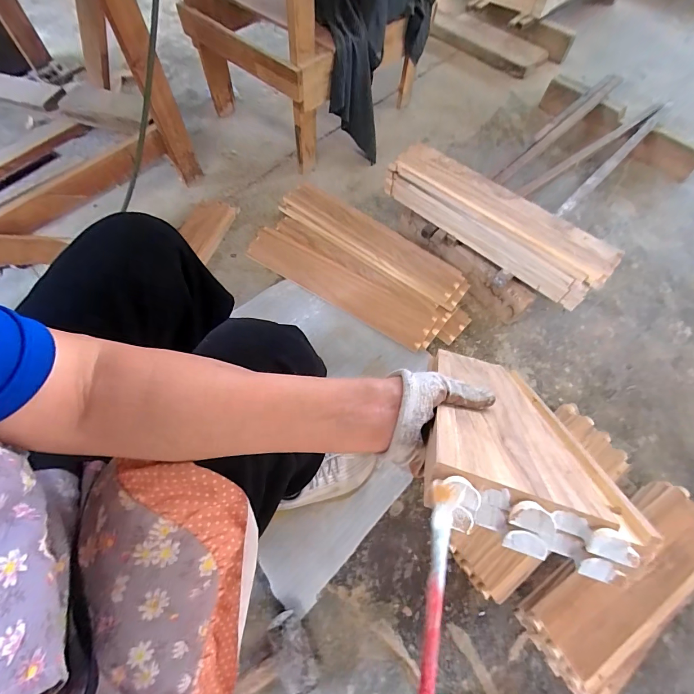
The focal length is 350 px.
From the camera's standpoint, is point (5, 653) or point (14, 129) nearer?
point (5, 653)

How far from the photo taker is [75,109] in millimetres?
961

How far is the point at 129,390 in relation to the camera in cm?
24.5

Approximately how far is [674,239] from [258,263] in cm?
123.9

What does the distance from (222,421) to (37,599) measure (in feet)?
0.46

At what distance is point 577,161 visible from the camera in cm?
104.5

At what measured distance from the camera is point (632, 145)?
44.07 inches

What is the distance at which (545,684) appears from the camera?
57.9 cm

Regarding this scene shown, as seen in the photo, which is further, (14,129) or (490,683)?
(14,129)

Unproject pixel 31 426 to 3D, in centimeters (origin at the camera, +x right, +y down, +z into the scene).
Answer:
(-20.4, 5.1, 22.4)

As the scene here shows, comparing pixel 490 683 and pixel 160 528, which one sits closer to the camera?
pixel 160 528

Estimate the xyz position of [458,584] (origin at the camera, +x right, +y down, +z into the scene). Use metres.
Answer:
(0.206, 0.440, 0.641)

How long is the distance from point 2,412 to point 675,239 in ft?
4.95

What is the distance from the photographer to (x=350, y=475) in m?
0.68

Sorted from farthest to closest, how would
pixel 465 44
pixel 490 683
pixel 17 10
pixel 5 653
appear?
pixel 465 44 > pixel 17 10 > pixel 490 683 > pixel 5 653

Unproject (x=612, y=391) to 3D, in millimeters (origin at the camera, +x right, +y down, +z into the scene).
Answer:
(628, 106, 820)

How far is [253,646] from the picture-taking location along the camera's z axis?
598 millimetres

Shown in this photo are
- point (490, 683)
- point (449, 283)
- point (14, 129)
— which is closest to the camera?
point (490, 683)

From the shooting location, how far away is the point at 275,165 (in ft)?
3.60

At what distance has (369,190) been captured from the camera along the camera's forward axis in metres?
1.12

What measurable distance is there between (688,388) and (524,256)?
1.803ft

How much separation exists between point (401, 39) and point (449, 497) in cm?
144.9

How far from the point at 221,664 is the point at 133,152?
3.677 ft
